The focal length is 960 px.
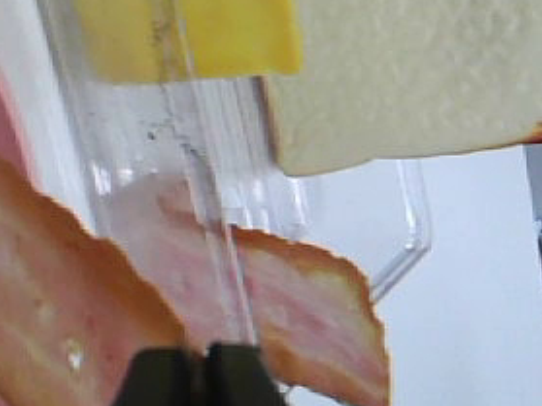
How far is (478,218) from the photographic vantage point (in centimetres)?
57.8

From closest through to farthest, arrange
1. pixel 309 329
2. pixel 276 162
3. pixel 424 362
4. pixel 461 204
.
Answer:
pixel 309 329, pixel 276 162, pixel 424 362, pixel 461 204

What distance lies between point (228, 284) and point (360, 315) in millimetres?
45

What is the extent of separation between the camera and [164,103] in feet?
0.857

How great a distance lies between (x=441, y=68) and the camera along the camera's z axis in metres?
0.332

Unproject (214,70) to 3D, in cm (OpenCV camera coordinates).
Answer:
(-1.5, -3.5, 24.8)

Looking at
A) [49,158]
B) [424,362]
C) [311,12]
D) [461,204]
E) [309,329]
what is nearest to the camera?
[309,329]

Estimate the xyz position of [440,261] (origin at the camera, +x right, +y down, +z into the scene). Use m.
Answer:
(0.090, 0.031, 0.528)

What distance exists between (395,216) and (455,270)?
0.174 m

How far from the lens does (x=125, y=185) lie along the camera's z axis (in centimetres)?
28.8

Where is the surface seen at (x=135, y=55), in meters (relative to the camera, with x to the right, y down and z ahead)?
(-0.038, -0.041, 0.262)

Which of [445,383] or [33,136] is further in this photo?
[445,383]

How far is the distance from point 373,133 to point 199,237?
10.5 centimetres

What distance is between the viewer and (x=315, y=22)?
1.133ft

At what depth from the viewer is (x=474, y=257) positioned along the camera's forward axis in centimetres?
57.3

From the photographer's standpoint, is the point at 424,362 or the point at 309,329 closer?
the point at 309,329

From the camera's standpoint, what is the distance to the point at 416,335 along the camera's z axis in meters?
0.498

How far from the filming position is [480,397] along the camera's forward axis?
570 mm

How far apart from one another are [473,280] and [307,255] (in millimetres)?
340

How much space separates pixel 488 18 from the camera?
321mm

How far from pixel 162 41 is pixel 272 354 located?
0.091 metres

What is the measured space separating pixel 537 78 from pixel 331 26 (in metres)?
0.072

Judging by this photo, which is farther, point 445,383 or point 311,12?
point 445,383
